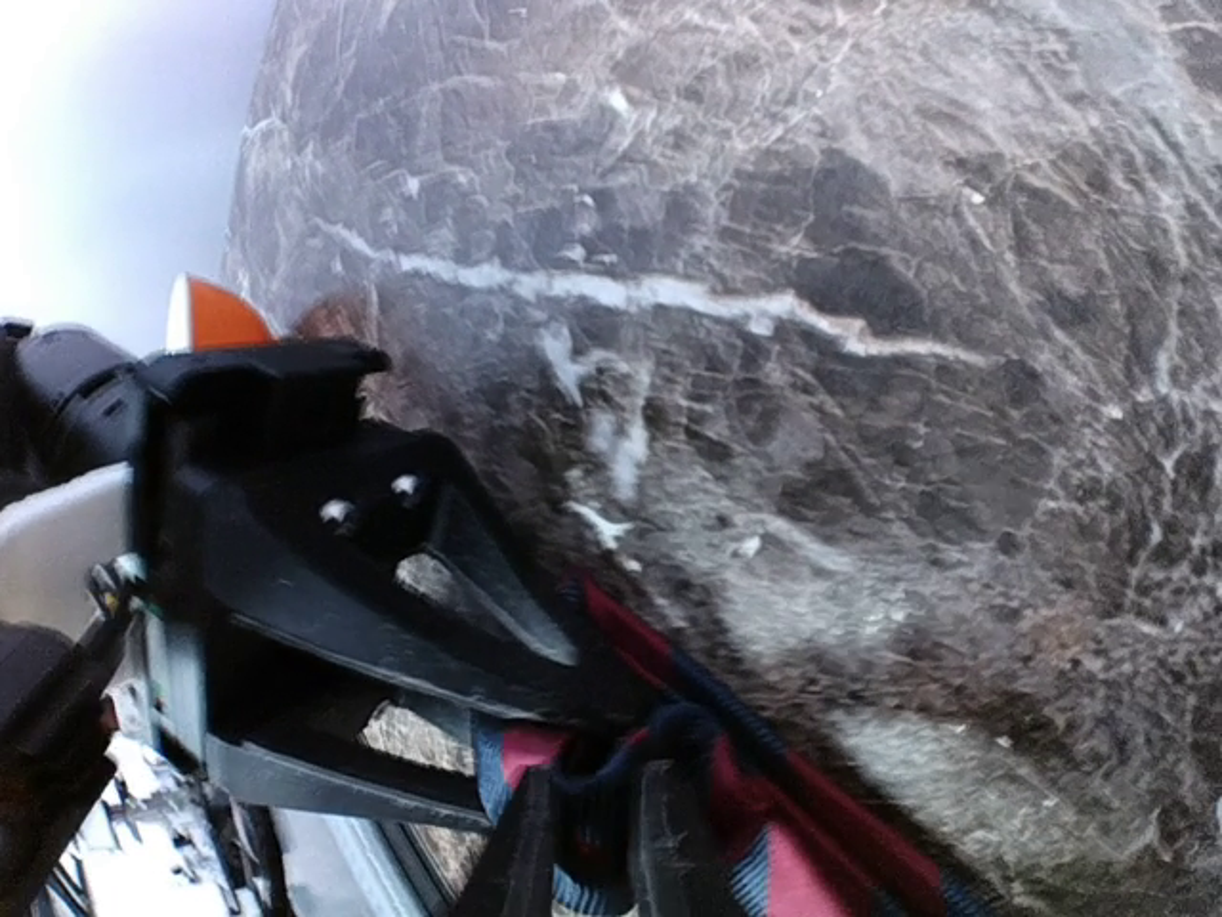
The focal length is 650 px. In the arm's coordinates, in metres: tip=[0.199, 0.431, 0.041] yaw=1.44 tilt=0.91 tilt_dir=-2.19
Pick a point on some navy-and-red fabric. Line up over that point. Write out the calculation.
Navy-and-red fabric: at (808, 851)
Going straight down, the gripper lands at: (712, 733)
Offset right in the picture ~ 0.029 m
Offset up in the picture ~ -0.006 m
Picture right, in the arm's axes = (cos(yaw), sin(yaw)) = (cos(1.44), sin(1.44)) = (0.130, 0.991)
Picture up, in the arm's axes = (-sin(yaw), cos(yaw)) = (-0.991, 0.130)
Move = offset right * picture right + offset up * picture up = 0.029 * (0.130, 0.991) + (-0.006) * (-0.991, 0.130) = (0.010, 0.028) m
Goal = tip + move = (0.199, 0.431) + (0.010, 0.028) = (0.209, 0.459) m
Distance to move = sqrt(0.010**2 + 0.028**2) = 0.030 m
Lined up to begin with (within 0.02 m)? 0.030 >= 0.02, so no
